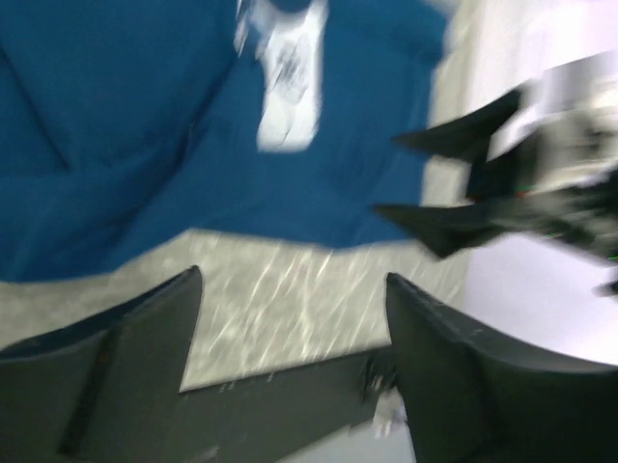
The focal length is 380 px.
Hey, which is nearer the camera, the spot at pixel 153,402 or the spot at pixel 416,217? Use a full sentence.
Measured from the camera, the closer of the spot at pixel 153,402 and the spot at pixel 416,217 is the spot at pixel 153,402.

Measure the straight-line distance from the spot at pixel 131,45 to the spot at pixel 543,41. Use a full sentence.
A straight line from the spot at pixel 131,45 to the spot at pixel 543,41 would be 32.5 in long.

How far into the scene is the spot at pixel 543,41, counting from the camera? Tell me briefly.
The spot at pixel 543,41 sits 29.8 in from the camera.

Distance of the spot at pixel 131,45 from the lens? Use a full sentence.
The spot at pixel 131,45 is at a depth of 9.9 in.

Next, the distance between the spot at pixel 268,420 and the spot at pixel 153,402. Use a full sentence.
The distance from the spot at pixel 268,420 to the spot at pixel 153,402 is 14.1 in.

